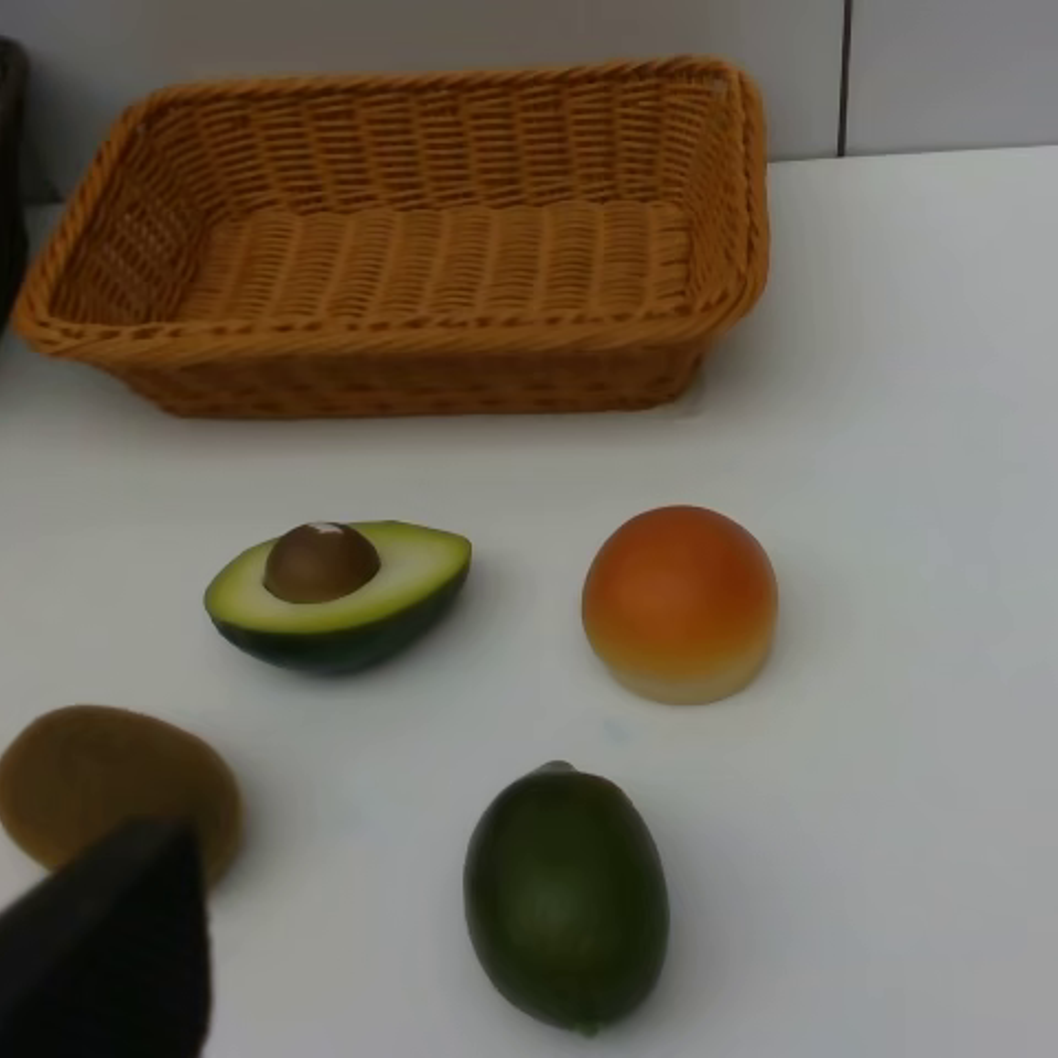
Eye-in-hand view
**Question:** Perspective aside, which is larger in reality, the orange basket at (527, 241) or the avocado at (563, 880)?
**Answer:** orange basket

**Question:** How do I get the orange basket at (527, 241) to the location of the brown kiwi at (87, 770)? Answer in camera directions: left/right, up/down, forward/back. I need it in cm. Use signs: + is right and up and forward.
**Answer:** (-11.4, -21.2, -25.6)

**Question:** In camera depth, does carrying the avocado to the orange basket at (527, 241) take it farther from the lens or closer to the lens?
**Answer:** farther

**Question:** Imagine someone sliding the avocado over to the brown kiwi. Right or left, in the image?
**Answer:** left

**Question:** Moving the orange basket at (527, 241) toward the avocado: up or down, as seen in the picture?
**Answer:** down

